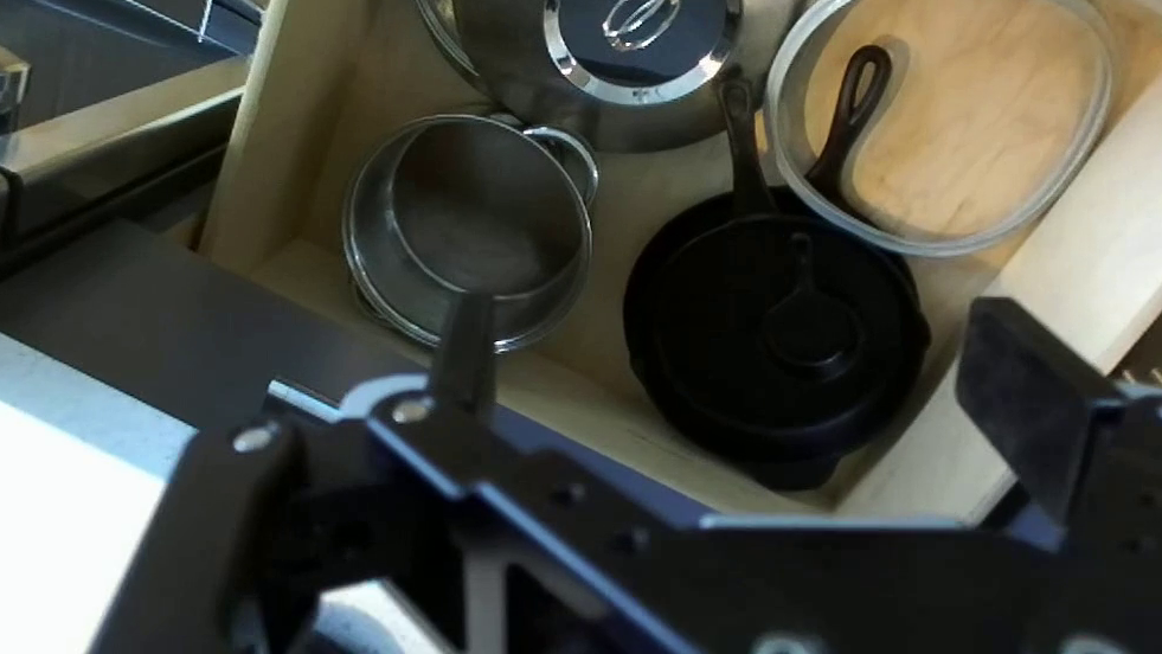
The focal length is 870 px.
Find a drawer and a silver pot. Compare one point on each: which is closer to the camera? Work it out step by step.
Drawer: at (1161, 205), depth ≈ 59.5 cm
Silver pot: at (468, 229), depth ≈ 82.7 cm
Comparison: 59.5 < 82.7
Answer: drawer
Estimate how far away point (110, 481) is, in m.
0.411
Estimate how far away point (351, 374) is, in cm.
52.7
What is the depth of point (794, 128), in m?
0.699
